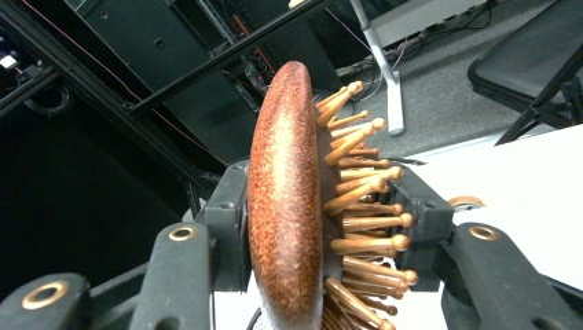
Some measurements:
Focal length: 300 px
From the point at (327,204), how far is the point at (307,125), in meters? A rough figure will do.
0.02 m
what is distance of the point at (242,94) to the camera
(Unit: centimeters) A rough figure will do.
163 cm
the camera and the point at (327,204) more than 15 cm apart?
No
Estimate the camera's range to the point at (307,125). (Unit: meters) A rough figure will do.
0.07 m
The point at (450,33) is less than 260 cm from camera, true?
Yes
